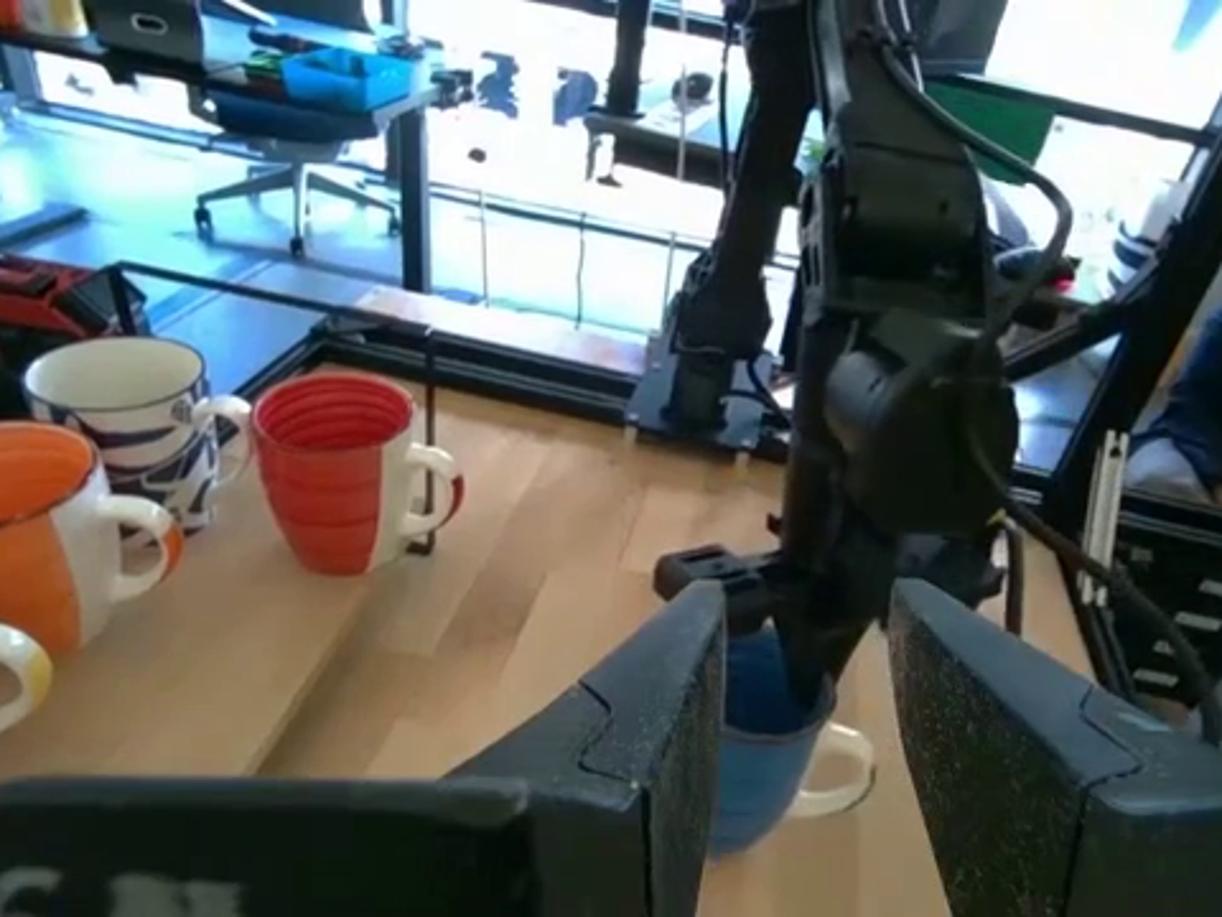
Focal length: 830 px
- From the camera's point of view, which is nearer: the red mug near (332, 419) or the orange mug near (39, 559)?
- the orange mug
